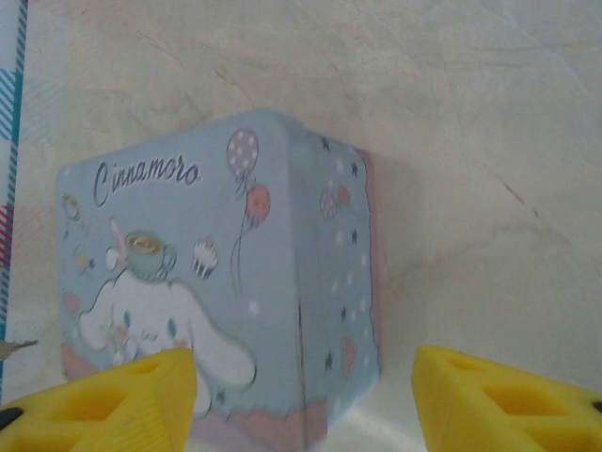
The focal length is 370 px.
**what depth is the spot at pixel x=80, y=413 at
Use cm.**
7.1 cm

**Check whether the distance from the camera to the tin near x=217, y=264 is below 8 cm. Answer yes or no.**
no

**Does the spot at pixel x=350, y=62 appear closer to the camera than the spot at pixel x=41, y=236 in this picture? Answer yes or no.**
yes

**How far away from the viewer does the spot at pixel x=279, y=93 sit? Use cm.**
21.7 cm

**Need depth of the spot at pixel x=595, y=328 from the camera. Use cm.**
13.7 cm

